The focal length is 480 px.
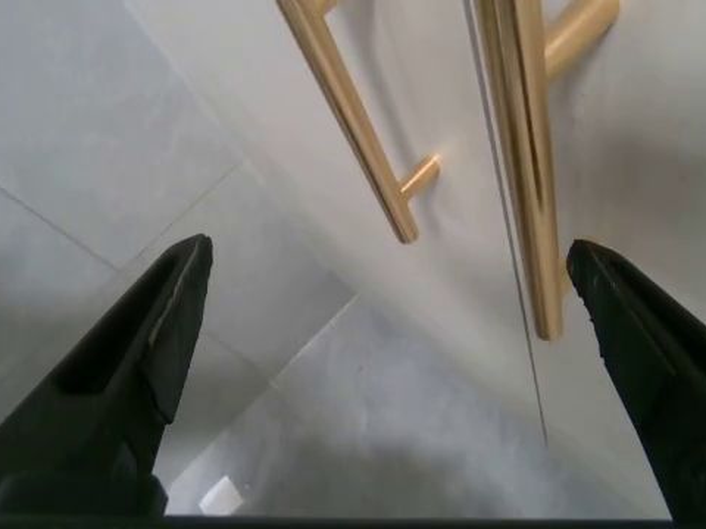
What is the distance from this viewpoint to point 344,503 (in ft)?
2.49

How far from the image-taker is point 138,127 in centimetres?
51.2

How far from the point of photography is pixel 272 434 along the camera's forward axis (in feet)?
2.87

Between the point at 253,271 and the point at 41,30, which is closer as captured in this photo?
the point at 41,30

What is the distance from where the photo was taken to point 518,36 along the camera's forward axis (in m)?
0.10

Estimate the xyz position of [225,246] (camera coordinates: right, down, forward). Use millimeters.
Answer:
(-173, -25, 656)

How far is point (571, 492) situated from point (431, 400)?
0.23 metres

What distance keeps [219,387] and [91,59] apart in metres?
0.52

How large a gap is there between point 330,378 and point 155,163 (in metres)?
0.49

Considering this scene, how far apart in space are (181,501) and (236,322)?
0.43m

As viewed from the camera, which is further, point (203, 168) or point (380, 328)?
point (380, 328)

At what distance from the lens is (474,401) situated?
2.387 ft

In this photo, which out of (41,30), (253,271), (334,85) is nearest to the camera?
(334,85)

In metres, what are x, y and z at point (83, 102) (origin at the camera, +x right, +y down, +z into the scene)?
(-0.263, -0.159, 0.469)

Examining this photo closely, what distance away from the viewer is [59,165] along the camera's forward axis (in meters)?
0.48

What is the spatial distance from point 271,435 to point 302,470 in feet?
0.31

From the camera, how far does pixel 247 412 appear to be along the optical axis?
0.92m

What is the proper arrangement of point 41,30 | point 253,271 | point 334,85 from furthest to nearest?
point 253,271 > point 41,30 > point 334,85

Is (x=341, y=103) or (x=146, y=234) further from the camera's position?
(x=146, y=234)

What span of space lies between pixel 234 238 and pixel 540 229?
562 millimetres

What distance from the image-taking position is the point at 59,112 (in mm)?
461

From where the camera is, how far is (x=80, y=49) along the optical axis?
448 millimetres

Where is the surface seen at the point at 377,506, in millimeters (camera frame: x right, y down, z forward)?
(38, 372, 735)
